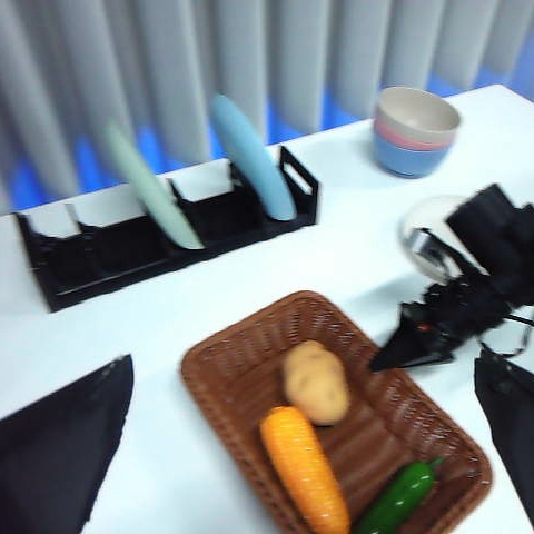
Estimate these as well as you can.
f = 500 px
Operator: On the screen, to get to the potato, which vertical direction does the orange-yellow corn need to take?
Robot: up
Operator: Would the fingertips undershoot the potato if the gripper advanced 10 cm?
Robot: Yes.
